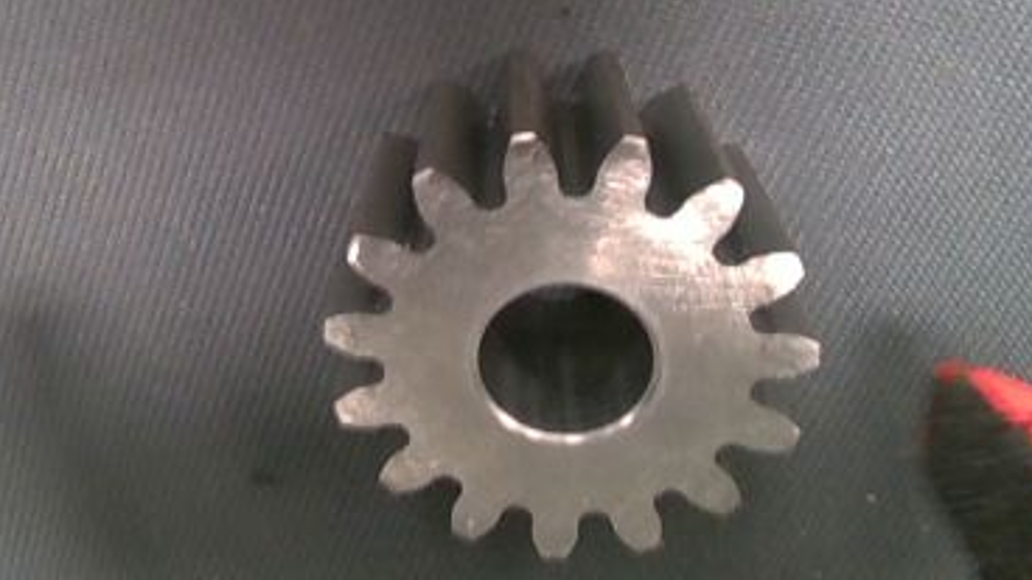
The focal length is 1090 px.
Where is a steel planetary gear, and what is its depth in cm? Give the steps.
Position in the image: (534, 284)
Edge pixels: (351, 244), (801, 372)
Apparent span = sqrt((801 - 351)**2 + (372 - 244)**2) = 468 px
True span ~ 3.8 cm
Distance from the camera = focal length * true span / apparent span = 1090 * 3.8 / 468 = 8.9 cm
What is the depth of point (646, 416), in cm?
9.1
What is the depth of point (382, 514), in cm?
12.6
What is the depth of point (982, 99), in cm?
10.2
